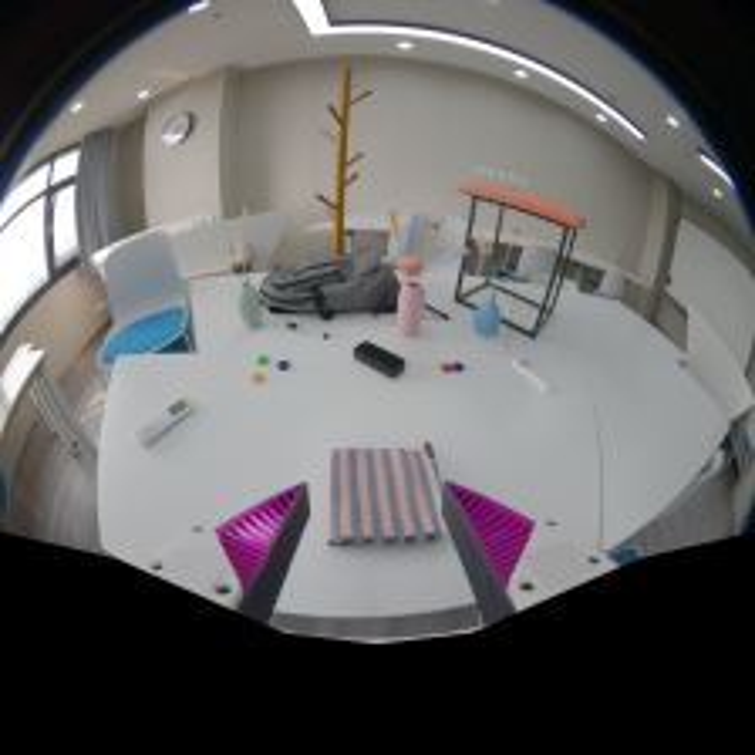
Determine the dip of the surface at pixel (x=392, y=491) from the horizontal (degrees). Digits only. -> 3
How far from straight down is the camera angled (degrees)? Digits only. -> 51
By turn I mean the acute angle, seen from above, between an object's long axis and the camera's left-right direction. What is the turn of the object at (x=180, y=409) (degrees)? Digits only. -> 57
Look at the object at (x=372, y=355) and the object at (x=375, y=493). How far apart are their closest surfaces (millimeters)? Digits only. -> 215
